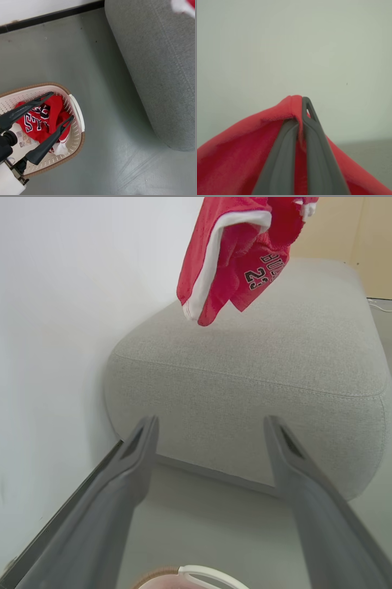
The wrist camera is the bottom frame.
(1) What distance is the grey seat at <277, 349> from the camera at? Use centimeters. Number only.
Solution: 44.5
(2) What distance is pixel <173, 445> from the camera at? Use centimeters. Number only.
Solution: 55.8
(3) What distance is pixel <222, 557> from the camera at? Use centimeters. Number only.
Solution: 51.6
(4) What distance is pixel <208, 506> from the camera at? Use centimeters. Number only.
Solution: 60.7
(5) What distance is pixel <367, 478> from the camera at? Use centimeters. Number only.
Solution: 43.1
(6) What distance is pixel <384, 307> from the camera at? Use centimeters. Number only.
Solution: 164.6
